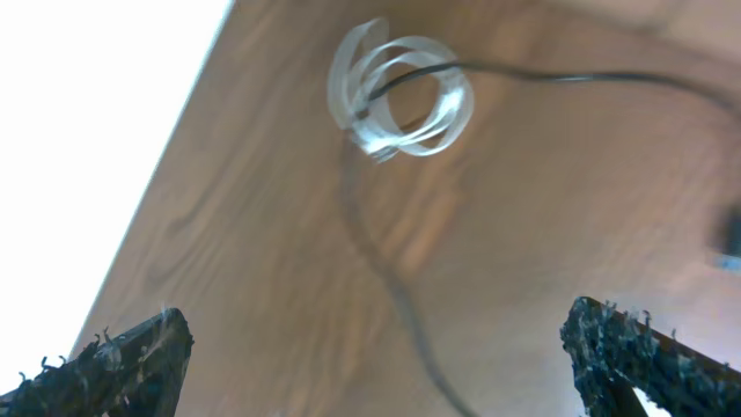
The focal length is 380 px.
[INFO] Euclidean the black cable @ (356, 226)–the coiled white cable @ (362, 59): 16.7 cm.
